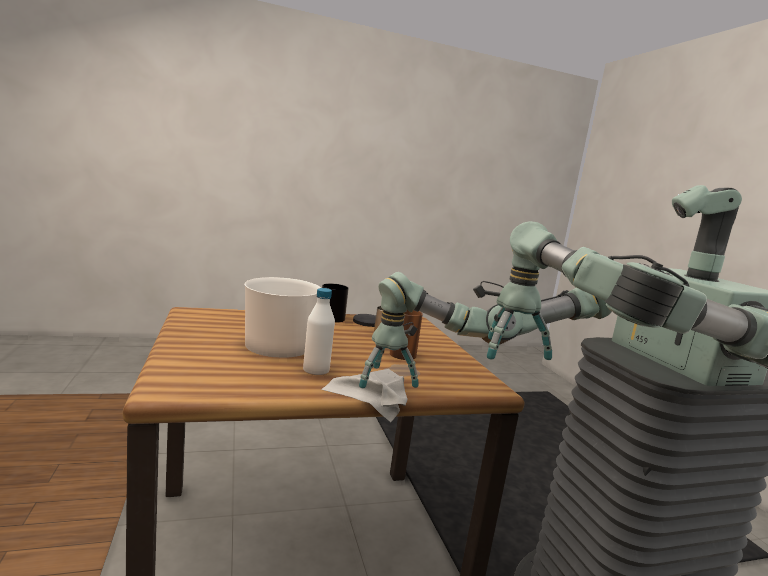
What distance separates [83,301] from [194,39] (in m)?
1.936

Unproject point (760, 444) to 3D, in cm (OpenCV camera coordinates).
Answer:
(83.6, 34.8, 104.8)

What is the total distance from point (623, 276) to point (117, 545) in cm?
180.8

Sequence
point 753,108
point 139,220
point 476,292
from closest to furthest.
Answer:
point 476,292, point 753,108, point 139,220

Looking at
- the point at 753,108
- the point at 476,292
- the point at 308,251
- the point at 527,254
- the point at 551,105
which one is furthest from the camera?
the point at 551,105

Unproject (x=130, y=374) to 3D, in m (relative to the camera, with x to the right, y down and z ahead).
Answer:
(-1.546, 0.528, 2.877)

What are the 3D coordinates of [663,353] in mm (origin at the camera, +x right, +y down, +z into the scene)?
(639, 150, 1079)

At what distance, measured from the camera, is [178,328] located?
1545 mm

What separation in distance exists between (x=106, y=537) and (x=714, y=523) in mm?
1841

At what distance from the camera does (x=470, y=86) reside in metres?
3.701

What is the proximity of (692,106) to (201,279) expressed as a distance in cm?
341.5

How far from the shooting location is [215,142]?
3284 millimetres

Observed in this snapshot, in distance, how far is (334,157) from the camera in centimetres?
353.8

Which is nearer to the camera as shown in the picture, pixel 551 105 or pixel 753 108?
pixel 753 108

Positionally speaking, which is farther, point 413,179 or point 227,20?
point 413,179

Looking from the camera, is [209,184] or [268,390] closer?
[268,390]

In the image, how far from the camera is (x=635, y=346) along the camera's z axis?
1154 mm

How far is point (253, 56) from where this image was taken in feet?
10.569

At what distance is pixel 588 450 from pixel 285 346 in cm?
86.2

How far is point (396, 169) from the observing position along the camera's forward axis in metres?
3.695

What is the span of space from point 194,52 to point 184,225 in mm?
1149

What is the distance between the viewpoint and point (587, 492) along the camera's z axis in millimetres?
1129

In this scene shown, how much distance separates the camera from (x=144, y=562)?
3.760ft
